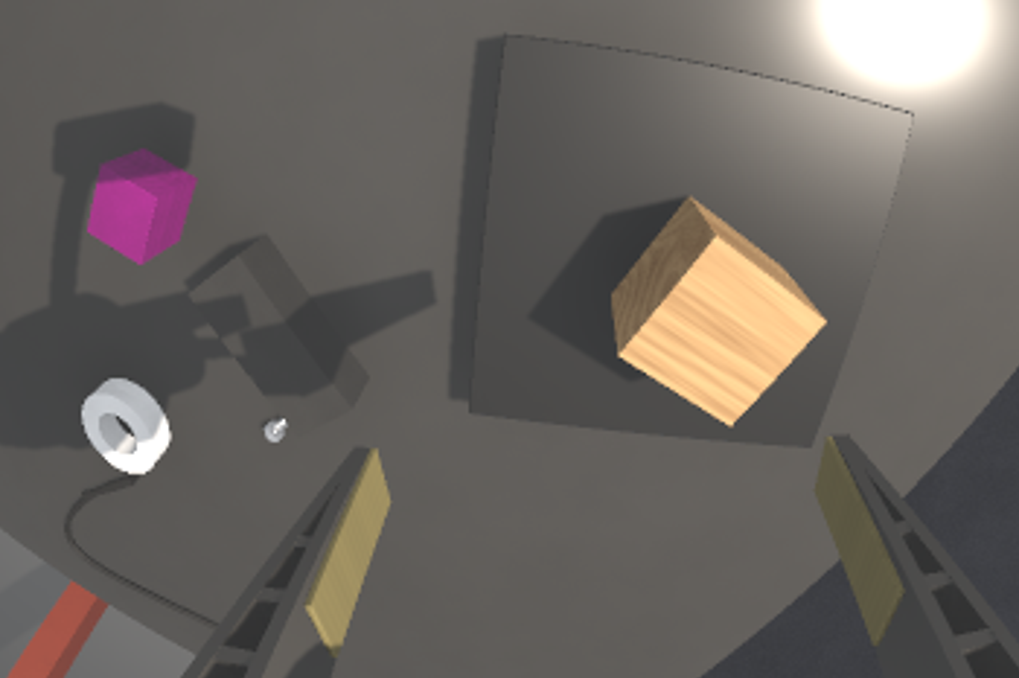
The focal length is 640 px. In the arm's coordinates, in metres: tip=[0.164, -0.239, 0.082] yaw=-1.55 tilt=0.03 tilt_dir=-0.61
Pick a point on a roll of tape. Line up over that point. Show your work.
Roll of tape: at (115, 435)
Spot straight below the gripper: (588, 237)
Offset right in the image ≈ -0.309 m
Offset up in the image ≈ -0.117 m
Image right, in the arm's axes = (cos(yaw), sin(yaw)) = (cos(-1.55), sin(-1.55)) = (0.021, -1.000)
Image up, in the arm's axes = (-sin(yaw), cos(yaw)) = (1.000, 0.021)
Move = offset right × image right + offset up × image up = -0.309 × (0.021, -1.000) + (-0.117) × (1.000, 0.021) = (-0.123, 0.307) m
New position = tip + move = (0.164, -0.239) + (-0.123, 0.307) = (0.041, 0.068) m
Length of the move = √((-0.123)² + 0.307²) = 0.331 m
Lined up before the move (within 0.02 m)? 0.331 ≥ 0.02, so no
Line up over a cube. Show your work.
Cube: at (711, 315)
Spot straight below the gripper: (588, 237)
Offset right in the image ≈ 0.042 m
Offset up in the image ≈ -0.013 m
Image right, in the arm's axes = (cos(yaw), sin(yaw)) = (cos(-1.55), sin(-1.55)) = (0.021, -1.000)
Image up, in the arm's axes = (-sin(yaw), cos(yaw)) = (1.000, 0.021)
Move = offset right × image right + offset up × image up = 0.042 × (0.021, -1.000) + (-0.013) × (1.000, 0.021) = (-0.012, -0.042) m
New position = tip + move = (0.164, -0.239) + (-0.012, -0.042) = (0.152, -0.281) m
Length of the move = √((-0.012)² + (-0.042)²) = 0.044 m
Lined up before the move (within 0.02 m)? 0.044 ≥ 0.02, so no
